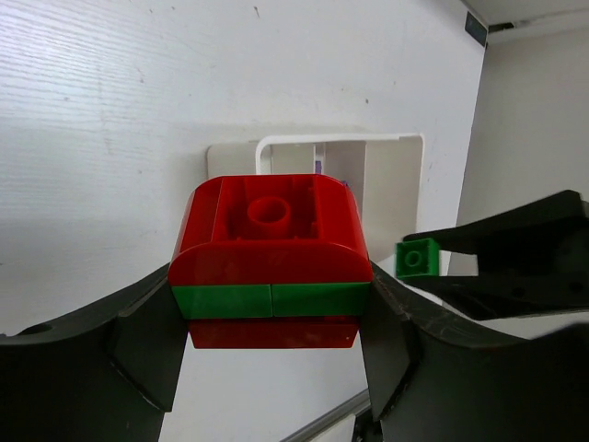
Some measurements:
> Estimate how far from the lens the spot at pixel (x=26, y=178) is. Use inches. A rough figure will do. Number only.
10
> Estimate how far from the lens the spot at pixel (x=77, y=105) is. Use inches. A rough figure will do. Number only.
10
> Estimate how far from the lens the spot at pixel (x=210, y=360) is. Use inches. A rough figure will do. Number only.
15
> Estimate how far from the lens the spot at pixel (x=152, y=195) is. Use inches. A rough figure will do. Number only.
12
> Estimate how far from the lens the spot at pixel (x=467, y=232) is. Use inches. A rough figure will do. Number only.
11
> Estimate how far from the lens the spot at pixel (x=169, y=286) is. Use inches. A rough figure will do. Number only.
5
